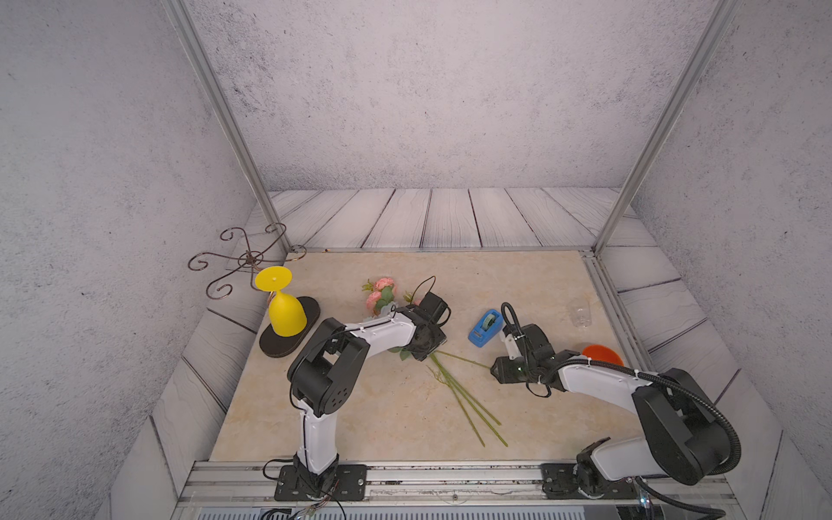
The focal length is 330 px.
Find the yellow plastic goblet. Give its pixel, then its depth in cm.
(286, 315), 77.0 cm
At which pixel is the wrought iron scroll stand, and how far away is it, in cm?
(251, 258), 77.4 cm
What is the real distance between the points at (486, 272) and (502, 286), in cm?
7.7
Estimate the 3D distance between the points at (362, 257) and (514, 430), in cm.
76.2
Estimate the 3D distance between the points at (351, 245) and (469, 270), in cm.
46.7
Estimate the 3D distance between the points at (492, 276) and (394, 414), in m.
0.56
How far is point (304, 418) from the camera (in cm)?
55.6
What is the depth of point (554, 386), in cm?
66.4
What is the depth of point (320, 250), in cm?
126.4
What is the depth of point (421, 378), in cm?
91.7
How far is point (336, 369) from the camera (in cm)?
50.5
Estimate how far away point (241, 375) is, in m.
0.93
